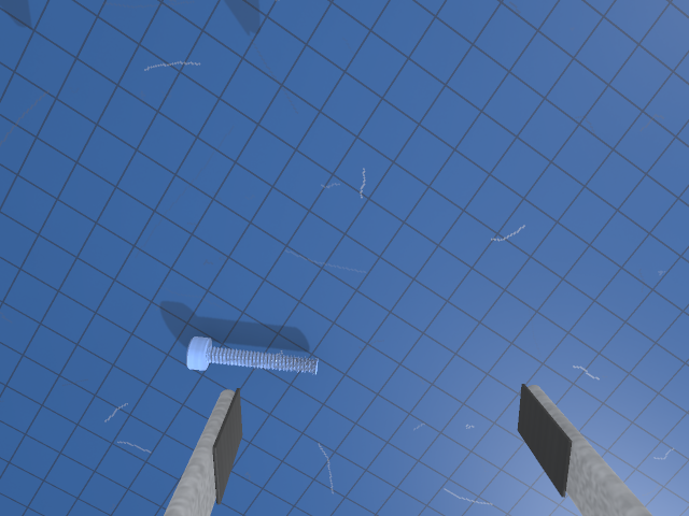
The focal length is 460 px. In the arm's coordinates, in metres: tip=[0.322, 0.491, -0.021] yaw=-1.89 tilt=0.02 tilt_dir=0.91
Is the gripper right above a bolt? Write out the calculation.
Bolt: at (209, 354)
Spot straight below the gripper: (365, 309)
Error right in the picture ≈ -0.055 m
Error up in the picture ≈ -0.013 m
Picture right, in the arm's axes = (cos(yaw), sin(yaw)) = (cos(-1.89), sin(-1.89)) = (-0.314, -0.949)
Picture up, in the arm's axes = (-sin(yaw), cos(yaw)) = (0.949, -0.314)
Move = error right × picture right + error up × picture up = -0.055 × (-0.314, -0.949) + (-0.013) × (0.949, -0.314) = (0.005, 0.056) m
Goal = tip + move = (0.322, 0.491) + (0.005, 0.056) = (0.327, 0.547) m
Length of the move = √(0.005² + 0.056²) = 0.056 m
Lined up (within 0.02 m)? 0.056 ≥ 0.02, so no
